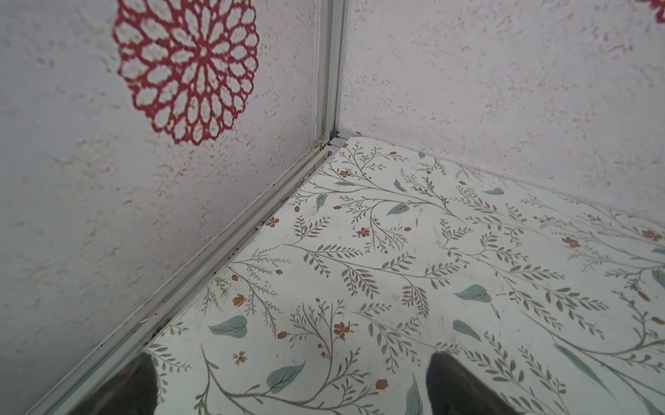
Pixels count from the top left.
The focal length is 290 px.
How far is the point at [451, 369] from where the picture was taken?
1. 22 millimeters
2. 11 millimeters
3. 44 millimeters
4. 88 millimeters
4.

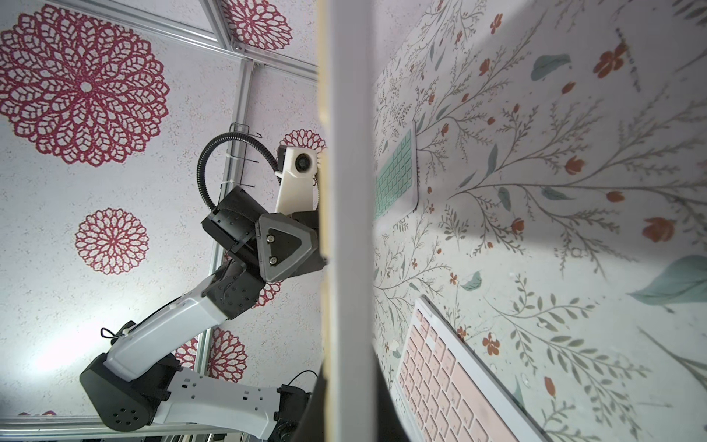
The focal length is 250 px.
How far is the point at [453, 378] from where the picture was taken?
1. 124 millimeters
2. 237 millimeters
2.

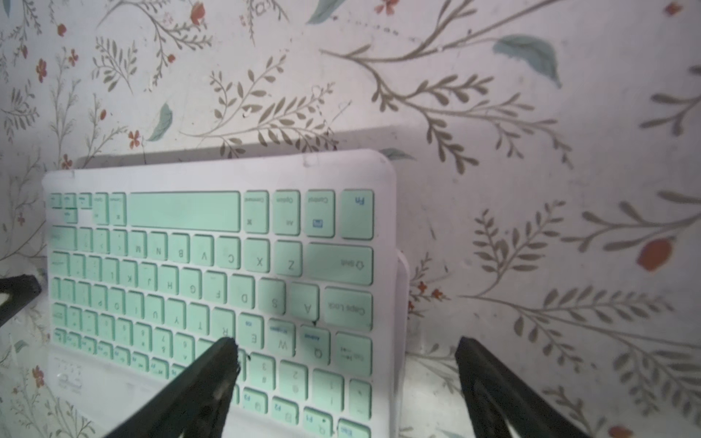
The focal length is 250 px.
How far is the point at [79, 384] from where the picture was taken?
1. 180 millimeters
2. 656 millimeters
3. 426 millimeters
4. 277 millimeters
1.

